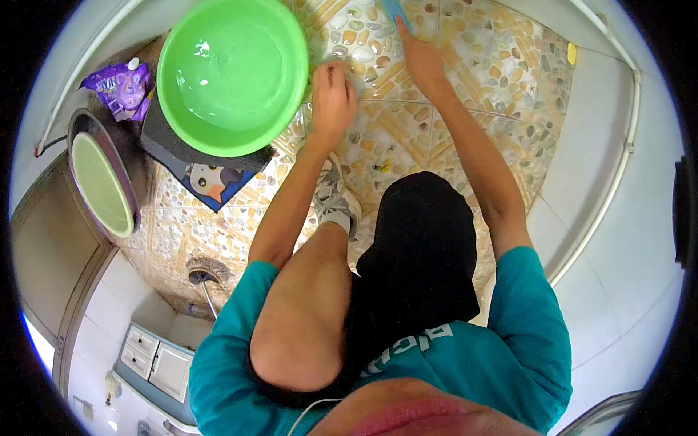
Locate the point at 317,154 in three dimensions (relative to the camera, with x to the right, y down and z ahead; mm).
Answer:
(-54, -101, 366)

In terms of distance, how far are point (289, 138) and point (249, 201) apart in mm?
253

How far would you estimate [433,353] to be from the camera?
0.626 ft

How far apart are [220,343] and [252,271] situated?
118 millimetres

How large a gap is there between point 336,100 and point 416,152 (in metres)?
0.266

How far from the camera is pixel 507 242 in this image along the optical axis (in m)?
0.239

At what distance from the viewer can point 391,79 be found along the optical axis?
1.341ft

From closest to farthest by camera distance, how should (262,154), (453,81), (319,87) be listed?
(319,87), (453,81), (262,154)

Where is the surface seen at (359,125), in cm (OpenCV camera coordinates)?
(2.3, -20.2, 48.4)

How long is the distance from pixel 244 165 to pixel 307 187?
0.294 m

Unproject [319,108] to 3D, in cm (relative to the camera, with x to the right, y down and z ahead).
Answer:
(-5.4, -18.5, 35.7)

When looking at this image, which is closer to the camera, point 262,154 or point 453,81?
point 453,81

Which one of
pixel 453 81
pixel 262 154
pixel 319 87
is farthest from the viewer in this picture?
pixel 262 154

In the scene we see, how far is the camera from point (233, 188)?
23.60 inches

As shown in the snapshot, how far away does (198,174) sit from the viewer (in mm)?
551

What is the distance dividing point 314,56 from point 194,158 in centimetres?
43.1

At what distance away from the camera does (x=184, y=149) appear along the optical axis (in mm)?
490

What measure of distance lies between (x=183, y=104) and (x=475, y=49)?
0.660 meters

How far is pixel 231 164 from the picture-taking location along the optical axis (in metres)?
0.543

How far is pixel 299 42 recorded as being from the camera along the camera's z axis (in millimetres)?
277

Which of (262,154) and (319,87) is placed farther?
(262,154)

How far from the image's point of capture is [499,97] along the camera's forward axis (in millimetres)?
395
